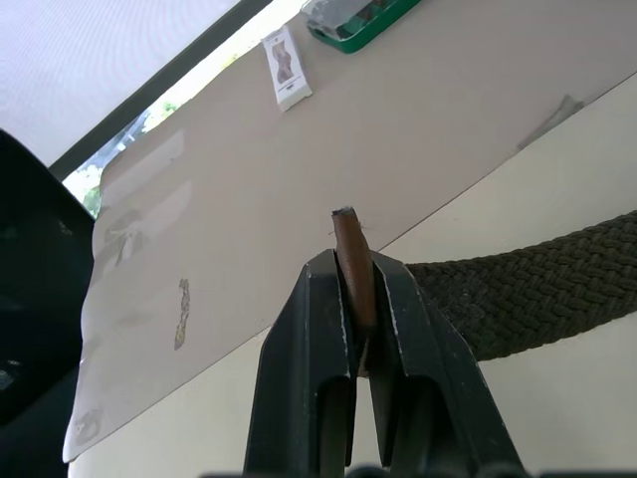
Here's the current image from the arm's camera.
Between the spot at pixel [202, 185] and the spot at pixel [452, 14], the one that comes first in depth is the spot at pixel [452, 14].
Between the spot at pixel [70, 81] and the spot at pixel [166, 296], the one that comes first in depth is the spot at pixel [166, 296].
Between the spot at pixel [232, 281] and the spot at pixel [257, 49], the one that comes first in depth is the spot at pixel [232, 281].
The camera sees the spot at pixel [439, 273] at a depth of one hundred twenty-seven millimetres.
